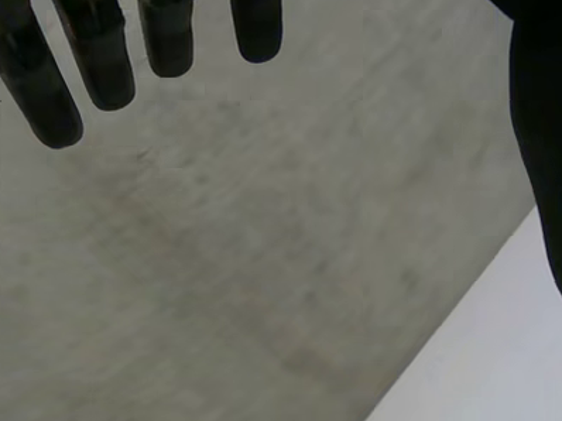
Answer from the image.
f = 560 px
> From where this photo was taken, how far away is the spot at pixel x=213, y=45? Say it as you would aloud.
thirty inches
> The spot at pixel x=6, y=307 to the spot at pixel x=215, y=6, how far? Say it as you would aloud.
eighteen inches
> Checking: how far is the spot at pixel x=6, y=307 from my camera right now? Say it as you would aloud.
twenty-four inches
